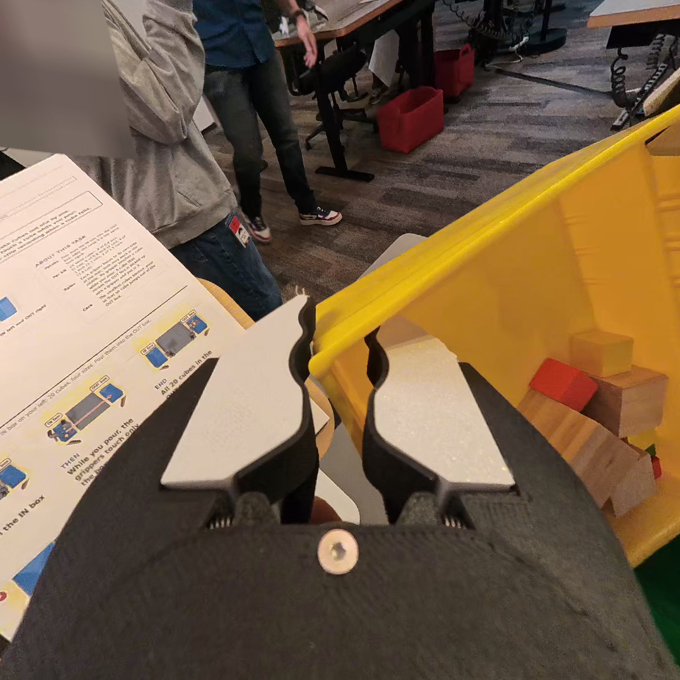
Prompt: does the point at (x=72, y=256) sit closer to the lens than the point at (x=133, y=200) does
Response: Yes

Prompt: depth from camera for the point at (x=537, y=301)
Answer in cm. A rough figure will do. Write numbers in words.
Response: Twenty-two centimetres

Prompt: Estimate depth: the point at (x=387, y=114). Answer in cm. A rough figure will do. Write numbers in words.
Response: Two hundred twenty-six centimetres

